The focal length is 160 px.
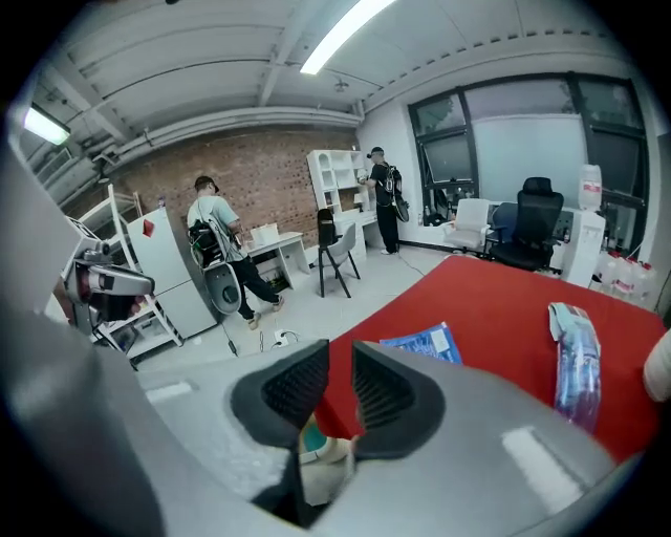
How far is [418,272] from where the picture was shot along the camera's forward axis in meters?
1.96

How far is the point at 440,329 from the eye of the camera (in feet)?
0.75

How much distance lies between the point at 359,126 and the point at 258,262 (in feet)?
10.65

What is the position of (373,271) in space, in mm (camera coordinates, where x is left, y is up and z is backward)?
(-499, -104, -2258)

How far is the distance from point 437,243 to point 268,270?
9.209 ft

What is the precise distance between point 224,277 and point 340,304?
3.894ft

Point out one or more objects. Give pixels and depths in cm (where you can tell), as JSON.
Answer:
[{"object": "blue wrapper", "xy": [421, 344], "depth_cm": 22.0}, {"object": "plastic bottle", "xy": [574, 370]}]

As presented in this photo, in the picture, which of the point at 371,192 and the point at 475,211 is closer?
the point at 475,211

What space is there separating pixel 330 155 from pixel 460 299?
9.055 feet

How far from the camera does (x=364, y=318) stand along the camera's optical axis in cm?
142.6

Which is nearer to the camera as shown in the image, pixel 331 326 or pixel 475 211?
pixel 331 326

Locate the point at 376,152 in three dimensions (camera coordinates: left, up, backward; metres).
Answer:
(-0.571, 1.695, -2.086)

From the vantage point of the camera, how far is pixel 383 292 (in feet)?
5.69

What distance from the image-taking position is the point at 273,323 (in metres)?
1.57

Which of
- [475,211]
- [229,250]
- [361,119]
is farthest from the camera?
[361,119]

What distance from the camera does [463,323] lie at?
253 millimetres

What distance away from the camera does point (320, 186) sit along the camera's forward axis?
237.8cm

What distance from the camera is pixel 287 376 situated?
7.0cm
